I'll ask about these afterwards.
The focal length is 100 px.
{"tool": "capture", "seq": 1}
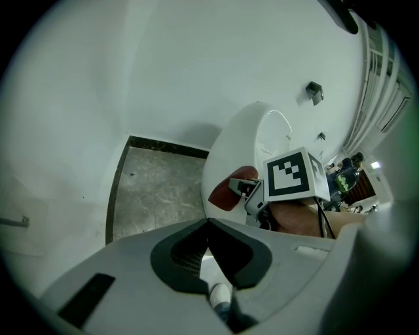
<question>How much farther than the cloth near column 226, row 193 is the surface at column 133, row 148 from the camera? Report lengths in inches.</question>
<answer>13.1</answer>
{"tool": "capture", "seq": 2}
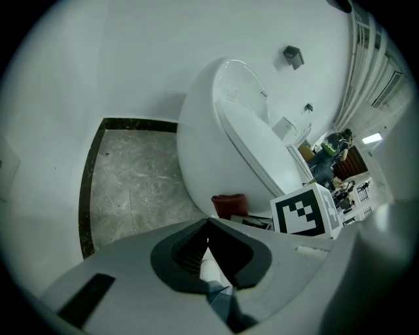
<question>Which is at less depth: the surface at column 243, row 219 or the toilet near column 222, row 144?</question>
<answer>surface at column 243, row 219</answer>
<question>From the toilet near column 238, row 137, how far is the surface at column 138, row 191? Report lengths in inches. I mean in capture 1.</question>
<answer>21.5</answer>
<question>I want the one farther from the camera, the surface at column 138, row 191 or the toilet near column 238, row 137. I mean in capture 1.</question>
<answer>surface at column 138, row 191</answer>
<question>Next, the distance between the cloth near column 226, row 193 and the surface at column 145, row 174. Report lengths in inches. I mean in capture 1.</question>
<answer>20.0</answer>
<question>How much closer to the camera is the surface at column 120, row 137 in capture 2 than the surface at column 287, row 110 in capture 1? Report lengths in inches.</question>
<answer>5.1</answer>
